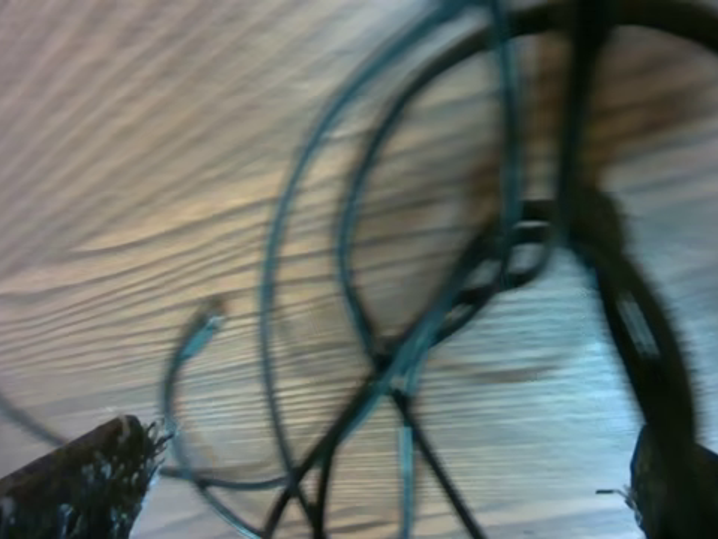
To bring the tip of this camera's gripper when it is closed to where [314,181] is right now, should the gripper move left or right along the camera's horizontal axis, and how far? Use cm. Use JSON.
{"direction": "left", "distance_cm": 2.2}

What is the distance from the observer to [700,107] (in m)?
0.111

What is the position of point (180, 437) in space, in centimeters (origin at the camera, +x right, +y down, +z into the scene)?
(-9.5, 9.0, 26.8)

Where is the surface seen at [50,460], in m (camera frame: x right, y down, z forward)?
(-0.045, 0.028, 0.075)

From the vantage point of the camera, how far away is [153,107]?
0.566 feet

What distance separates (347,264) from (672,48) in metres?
0.113

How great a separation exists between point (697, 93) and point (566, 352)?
0.280 ft

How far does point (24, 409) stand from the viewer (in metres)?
0.317

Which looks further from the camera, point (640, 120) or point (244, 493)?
point (244, 493)

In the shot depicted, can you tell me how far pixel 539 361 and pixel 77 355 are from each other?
0.766 ft

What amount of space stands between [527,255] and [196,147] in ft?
0.386

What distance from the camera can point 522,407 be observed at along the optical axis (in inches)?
6.84

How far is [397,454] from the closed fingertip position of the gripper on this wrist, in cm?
12.5

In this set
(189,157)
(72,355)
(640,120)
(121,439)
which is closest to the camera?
(121,439)

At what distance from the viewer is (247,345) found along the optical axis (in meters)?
0.212

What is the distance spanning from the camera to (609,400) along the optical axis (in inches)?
6.25

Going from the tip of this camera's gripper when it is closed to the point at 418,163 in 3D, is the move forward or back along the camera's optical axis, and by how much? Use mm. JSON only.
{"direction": "forward", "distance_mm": 51}

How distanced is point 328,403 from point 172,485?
147 millimetres

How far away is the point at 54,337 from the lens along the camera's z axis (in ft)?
0.869

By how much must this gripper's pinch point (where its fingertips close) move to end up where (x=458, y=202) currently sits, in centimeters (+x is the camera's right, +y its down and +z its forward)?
(2.3, -5.5, 5.2)

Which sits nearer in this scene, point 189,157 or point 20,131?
point 189,157

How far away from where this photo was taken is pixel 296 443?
0.233 metres

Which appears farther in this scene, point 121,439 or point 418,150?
point 418,150

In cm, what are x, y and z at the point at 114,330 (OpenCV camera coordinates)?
(-11.7, 2.9, 24.3)

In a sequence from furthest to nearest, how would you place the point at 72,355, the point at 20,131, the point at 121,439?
the point at 72,355 → the point at 20,131 → the point at 121,439

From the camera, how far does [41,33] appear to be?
0.176 metres

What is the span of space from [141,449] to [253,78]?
0.111 metres
